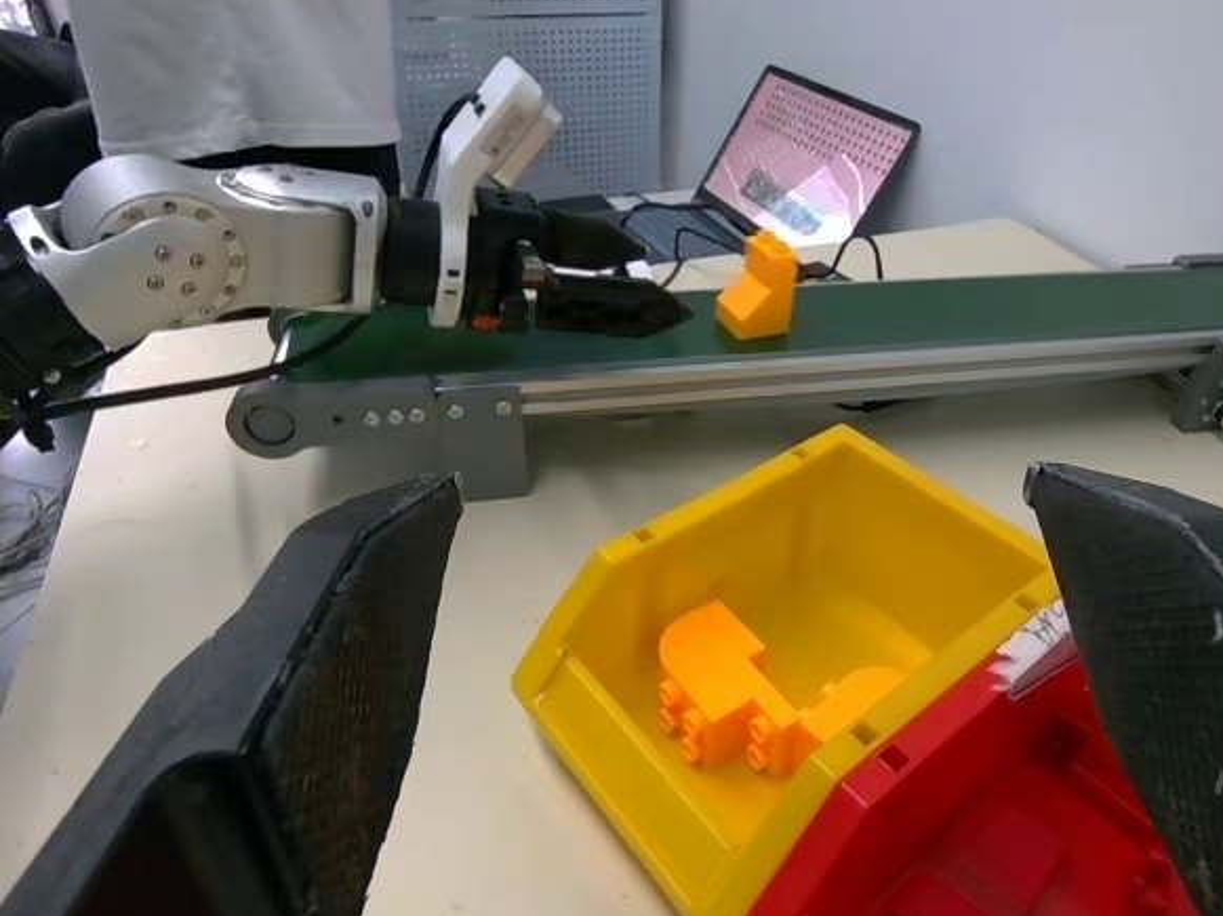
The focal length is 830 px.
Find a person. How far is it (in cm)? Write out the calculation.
Position in the image: (213, 22)
Endpoints: (76, 37), (392, 37)
Apparent size = 392 - 76 = 316 px
Real size ≈ 30.6 cm
Depth = focal length * real size / apparent size = 830 * 30.6 / 316 = 80.4 cm
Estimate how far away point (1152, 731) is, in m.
0.08
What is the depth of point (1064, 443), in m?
0.51
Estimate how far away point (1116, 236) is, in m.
0.75
